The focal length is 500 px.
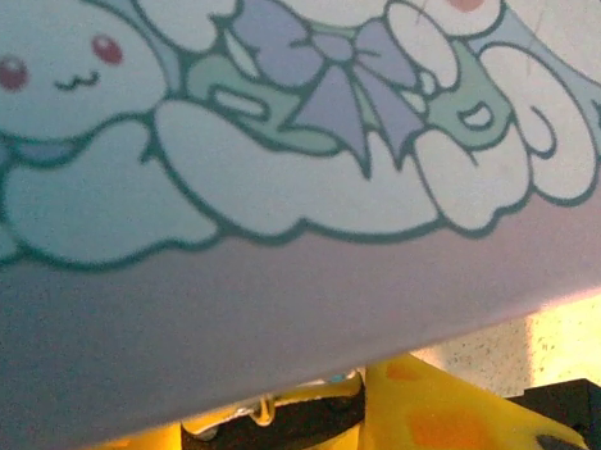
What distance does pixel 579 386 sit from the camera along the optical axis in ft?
0.513

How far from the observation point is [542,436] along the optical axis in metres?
0.065

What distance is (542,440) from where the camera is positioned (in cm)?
6.4

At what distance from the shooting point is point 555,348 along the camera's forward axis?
0.340 m

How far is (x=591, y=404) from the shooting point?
0.503 feet

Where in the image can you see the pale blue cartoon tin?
(278, 83)

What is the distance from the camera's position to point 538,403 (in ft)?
0.531

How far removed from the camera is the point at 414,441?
0.063 m
